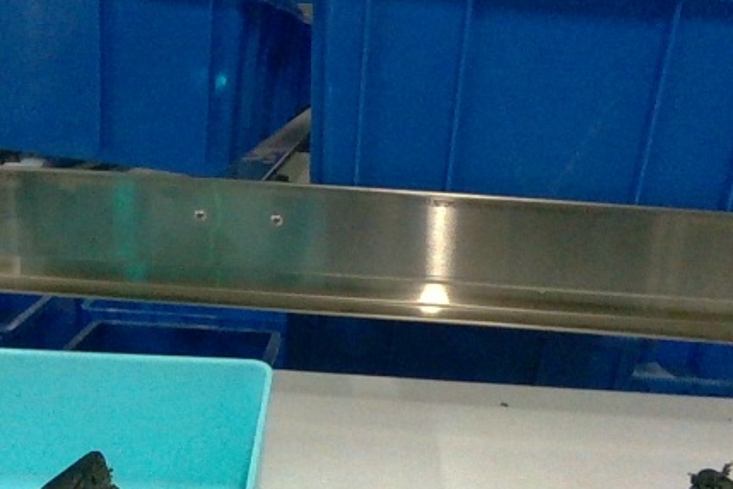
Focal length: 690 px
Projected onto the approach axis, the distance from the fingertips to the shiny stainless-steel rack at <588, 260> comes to 38.4 cm.
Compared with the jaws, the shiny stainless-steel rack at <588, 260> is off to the right.
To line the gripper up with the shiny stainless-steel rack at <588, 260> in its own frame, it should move 17.0 cm to the right and 14.3 cm down.
